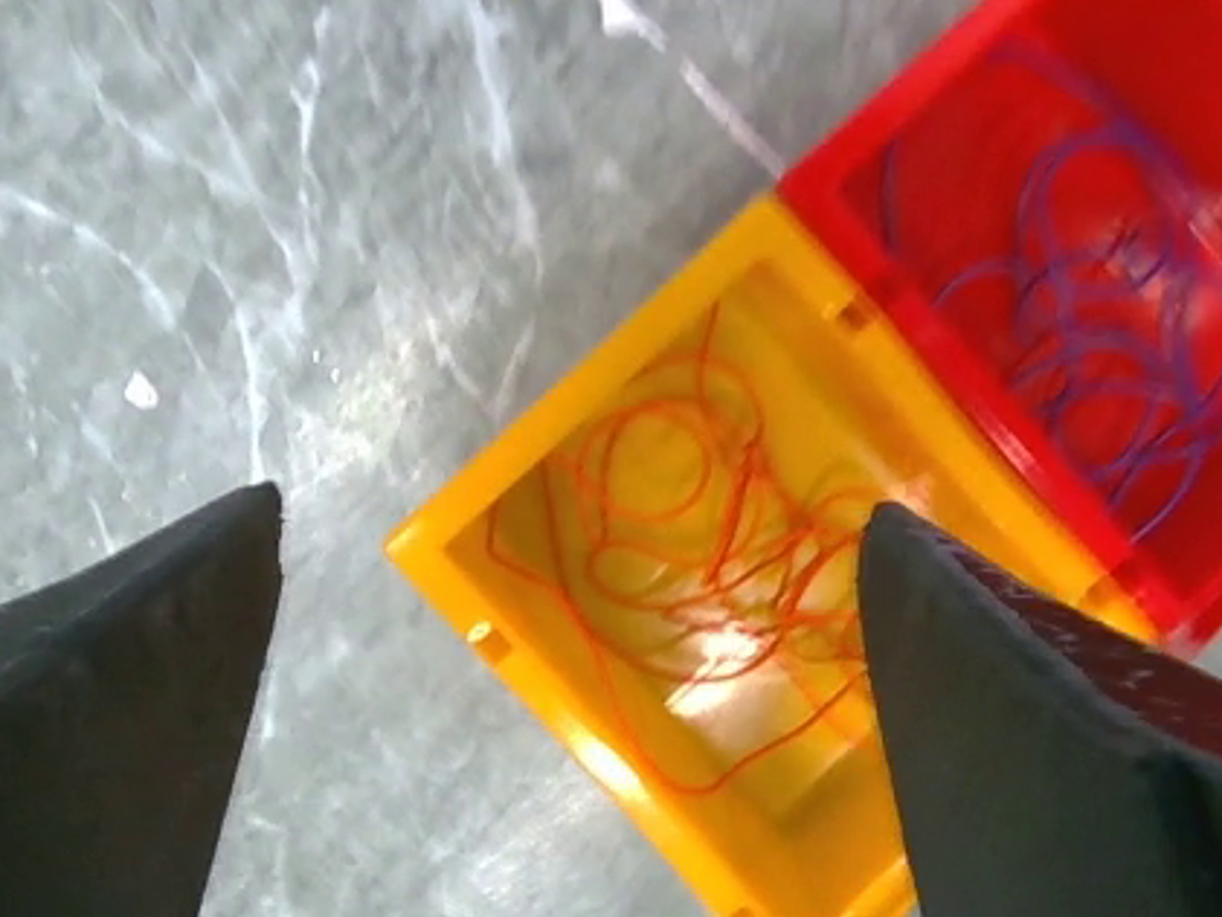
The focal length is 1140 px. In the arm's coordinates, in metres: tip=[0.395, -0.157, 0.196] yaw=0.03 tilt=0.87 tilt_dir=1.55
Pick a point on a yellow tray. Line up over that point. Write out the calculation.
Yellow tray: at (793, 854)
Spot straight below the gripper: (564, 454)
Offset right in the picture ≈ 0.066 m
Offset up in the picture ≈ -0.121 m
Picture right, in the arm's axes = (cos(yaw), sin(yaw)) = (cos(0.03), sin(0.03)) = (1.000, 0.030)
Picture up, in the arm's axes = (-sin(yaw), cos(yaw)) = (-0.030, 1.000)
Move = offset right × picture right + offset up × picture up = 0.066 × (1.000, 0.030) + (-0.121) × (-0.030, 1.000) = (0.070, -0.119) m
New position = tip + move = (0.395, -0.157) + (0.070, -0.119) = (0.465, -0.276) m
Length of the move = √(0.070² + (-0.119)²) = 0.138 m
Lined up before moving (within 0.02 m)? 0.138 ≥ 0.02, so no
